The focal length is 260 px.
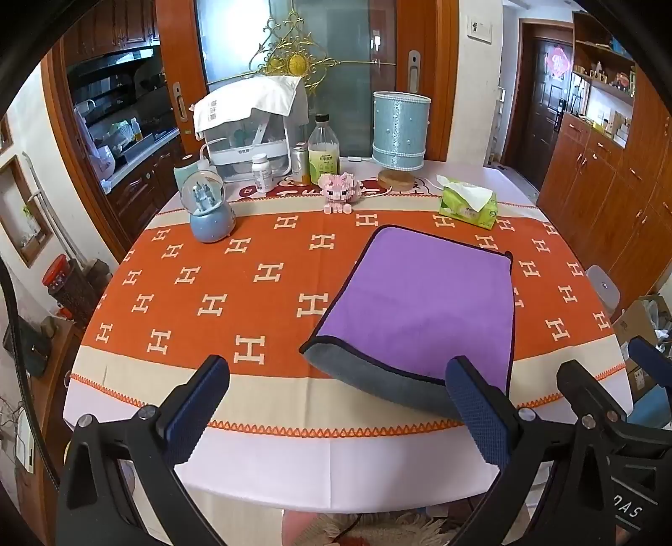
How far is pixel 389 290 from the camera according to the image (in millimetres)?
405

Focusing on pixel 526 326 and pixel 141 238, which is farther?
pixel 141 238

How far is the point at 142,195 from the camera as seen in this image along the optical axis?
4.166 feet

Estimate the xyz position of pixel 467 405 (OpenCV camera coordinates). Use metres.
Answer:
(0.053, 0.048, 0.085)

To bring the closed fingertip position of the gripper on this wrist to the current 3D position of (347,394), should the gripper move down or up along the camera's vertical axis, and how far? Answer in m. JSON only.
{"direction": "down", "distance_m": 0.104}

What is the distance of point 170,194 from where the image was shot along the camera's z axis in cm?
158.7

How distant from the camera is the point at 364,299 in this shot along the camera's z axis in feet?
1.298

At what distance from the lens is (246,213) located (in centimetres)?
57.9

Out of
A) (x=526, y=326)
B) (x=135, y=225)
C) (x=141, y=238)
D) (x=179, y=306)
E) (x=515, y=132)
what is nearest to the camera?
(x=526, y=326)

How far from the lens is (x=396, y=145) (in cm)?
52.1

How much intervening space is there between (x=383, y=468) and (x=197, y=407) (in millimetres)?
255

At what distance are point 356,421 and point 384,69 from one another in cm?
88.4

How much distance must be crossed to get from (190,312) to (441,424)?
1.380 feet

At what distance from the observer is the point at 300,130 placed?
64.8cm

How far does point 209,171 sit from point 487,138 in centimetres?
87.6

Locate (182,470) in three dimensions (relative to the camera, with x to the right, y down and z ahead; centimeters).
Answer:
(-19.9, 24.5, 22.9)

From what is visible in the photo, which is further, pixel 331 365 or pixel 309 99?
pixel 309 99

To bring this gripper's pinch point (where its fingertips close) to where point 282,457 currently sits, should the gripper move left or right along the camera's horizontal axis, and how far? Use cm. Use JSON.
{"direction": "left", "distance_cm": 6.1}

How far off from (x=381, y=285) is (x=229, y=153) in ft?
1.843

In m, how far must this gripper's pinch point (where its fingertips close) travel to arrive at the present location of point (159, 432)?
0.092

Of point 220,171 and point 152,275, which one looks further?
point 220,171

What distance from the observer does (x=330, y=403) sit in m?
0.298

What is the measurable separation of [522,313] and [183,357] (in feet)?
1.844

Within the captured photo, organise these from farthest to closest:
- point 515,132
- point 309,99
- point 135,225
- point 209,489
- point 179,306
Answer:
point 515,132, point 135,225, point 309,99, point 179,306, point 209,489

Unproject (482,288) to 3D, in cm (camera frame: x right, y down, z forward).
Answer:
(25.5, 0.7, 39.4)

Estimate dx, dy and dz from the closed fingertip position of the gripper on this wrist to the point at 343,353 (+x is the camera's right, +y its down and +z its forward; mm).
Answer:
(12, 53, 192)

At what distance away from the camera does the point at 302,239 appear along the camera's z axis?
50.3 cm
